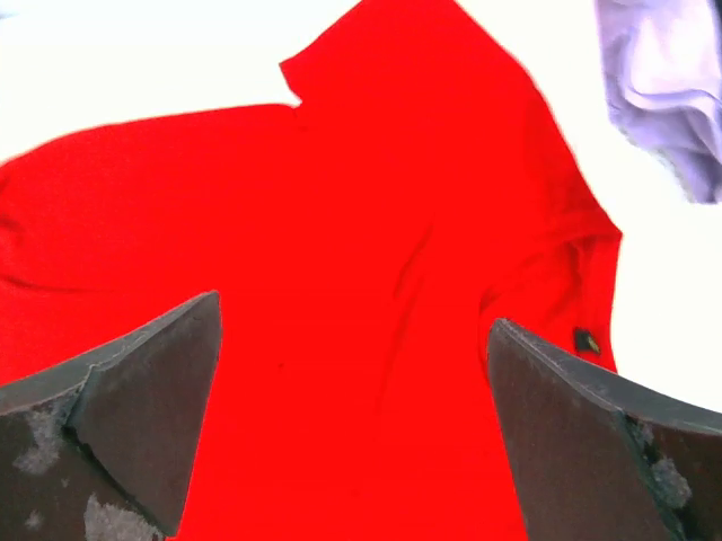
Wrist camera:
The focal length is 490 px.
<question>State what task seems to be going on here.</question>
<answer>A gripper seems to be handling cloth items, perhaps to pick up, fold or sort them.</answer>
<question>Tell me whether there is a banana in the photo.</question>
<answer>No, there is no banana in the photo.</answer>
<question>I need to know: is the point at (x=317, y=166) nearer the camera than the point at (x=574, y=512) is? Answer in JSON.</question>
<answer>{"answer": false}</answer>
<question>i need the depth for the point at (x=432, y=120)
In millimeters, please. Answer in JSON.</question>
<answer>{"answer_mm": 404}</answer>
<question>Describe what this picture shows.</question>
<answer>A large piece of bright red fabric, seemingly a garment, lies on a white surface between two dark, scuffed gripper fingers, with some light purple cloth at the upper right.</answer>
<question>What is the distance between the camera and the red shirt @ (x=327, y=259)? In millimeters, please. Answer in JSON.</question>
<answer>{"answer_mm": 400}</answer>
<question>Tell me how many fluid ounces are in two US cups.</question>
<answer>Two US cups hold 16 US fluid ounces.</answer>
